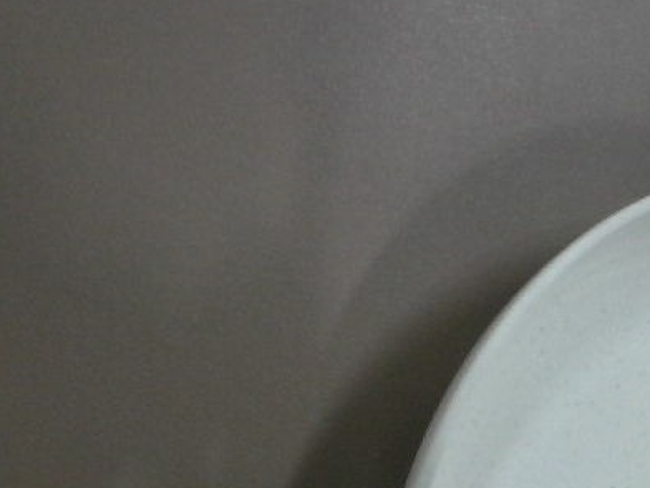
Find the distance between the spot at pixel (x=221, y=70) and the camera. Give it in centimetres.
16.7
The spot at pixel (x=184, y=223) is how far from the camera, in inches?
6.4
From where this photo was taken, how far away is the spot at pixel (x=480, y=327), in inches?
7.2
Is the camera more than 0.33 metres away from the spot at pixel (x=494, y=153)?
No.
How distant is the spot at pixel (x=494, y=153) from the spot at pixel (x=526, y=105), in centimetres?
1.6
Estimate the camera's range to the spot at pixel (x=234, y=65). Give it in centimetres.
16.8
